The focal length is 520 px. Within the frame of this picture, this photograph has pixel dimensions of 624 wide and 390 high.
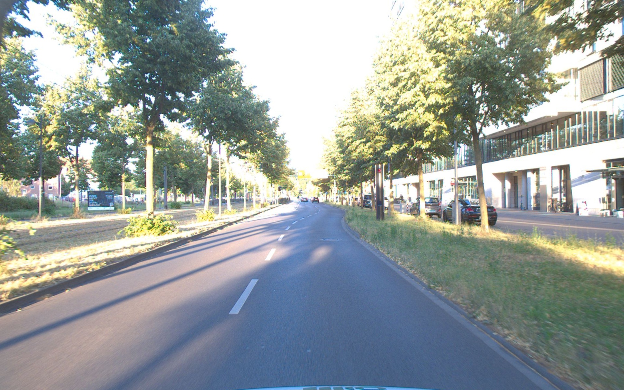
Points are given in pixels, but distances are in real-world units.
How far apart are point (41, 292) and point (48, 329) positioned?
212 cm

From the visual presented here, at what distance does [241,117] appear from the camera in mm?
27749

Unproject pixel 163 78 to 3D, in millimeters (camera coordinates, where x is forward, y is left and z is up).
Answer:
(17339, 5086, 3581)

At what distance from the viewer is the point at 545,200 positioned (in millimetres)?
41036

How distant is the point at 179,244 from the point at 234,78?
49.2 feet

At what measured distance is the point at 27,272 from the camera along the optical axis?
10303 millimetres

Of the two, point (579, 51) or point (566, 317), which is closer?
point (566, 317)

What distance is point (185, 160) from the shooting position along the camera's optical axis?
6755 cm

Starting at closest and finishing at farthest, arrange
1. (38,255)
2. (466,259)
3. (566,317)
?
(566,317) < (466,259) < (38,255)

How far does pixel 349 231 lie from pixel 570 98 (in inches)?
952

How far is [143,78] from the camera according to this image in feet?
54.8

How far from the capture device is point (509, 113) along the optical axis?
1922cm

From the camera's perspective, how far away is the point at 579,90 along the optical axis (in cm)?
3732

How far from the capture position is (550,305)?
639 centimetres

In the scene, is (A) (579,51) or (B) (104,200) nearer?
(A) (579,51)

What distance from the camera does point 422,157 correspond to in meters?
31.0

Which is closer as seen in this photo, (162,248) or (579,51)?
(579,51)

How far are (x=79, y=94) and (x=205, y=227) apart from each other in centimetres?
1927

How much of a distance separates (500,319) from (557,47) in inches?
185

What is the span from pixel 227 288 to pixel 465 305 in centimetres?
405

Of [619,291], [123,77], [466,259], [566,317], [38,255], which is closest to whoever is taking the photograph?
[566,317]

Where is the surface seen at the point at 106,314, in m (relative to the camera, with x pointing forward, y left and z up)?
(7.06, 2.83, -1.57)

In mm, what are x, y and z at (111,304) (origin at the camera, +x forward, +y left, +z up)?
(7687, 3016, -1572)
